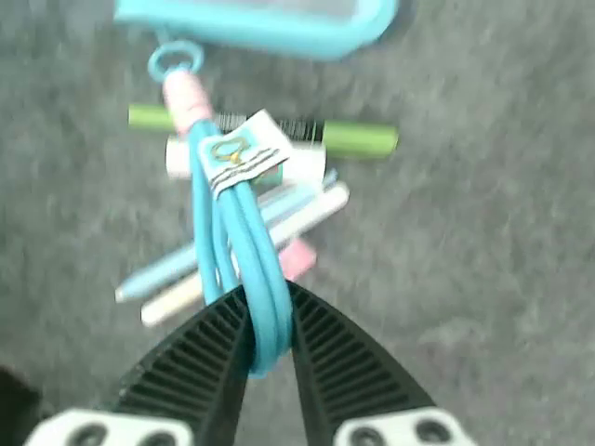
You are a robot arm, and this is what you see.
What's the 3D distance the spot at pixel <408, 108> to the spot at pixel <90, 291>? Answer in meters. 0.212
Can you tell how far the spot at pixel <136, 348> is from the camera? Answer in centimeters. 26.5
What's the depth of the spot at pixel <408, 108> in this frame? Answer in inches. 9.2
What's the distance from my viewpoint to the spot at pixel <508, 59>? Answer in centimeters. 22.9
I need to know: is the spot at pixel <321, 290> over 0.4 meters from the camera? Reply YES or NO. NO.
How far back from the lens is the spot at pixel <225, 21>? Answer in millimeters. 211
